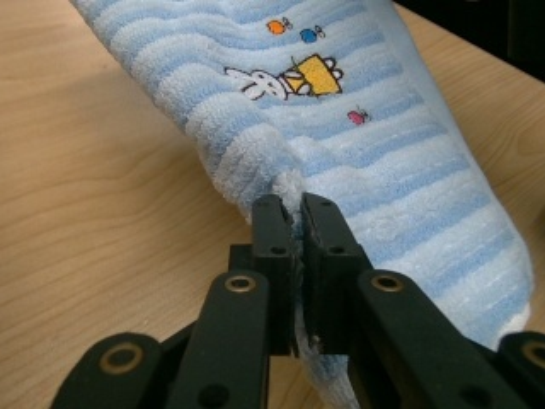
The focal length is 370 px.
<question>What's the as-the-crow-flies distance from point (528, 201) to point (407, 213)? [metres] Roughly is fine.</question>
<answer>0.11 m</answer>
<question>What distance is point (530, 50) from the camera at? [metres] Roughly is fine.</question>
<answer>0.19 m</answer>
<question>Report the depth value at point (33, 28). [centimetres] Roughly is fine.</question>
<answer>25 cm</answer>
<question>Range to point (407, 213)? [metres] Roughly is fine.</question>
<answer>0.17 m</answer>
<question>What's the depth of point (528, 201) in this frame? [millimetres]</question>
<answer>227 mm</answer>
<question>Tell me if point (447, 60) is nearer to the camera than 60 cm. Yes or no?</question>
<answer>Yes</answer>
